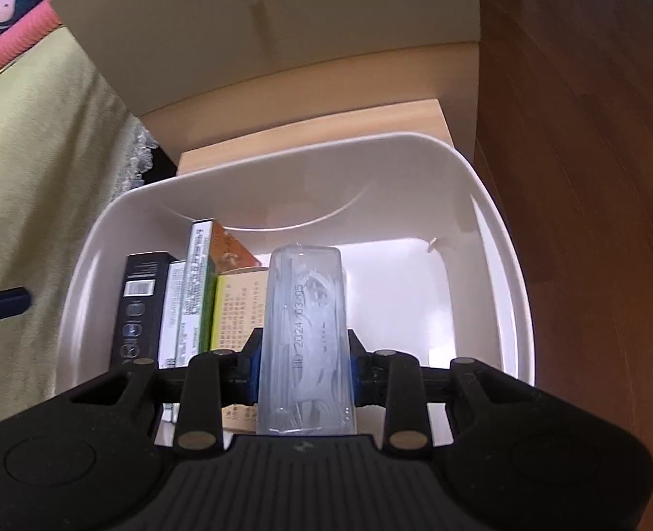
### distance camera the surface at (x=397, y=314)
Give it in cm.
Roughly 27 centimeters from the viewpoint.

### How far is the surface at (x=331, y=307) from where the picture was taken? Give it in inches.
The surface at (x=331, y=307) sits about 4 inches away.

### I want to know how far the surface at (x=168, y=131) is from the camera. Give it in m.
The camera is 0.38 meters from the surface at (x=168, y=131).

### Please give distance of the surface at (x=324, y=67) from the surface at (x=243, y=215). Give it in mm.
I get 177 millimeters.

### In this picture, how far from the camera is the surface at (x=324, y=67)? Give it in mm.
The camera is 317 millimeters from the surface at (x=324, y=67).

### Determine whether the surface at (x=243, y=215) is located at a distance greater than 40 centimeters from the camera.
no

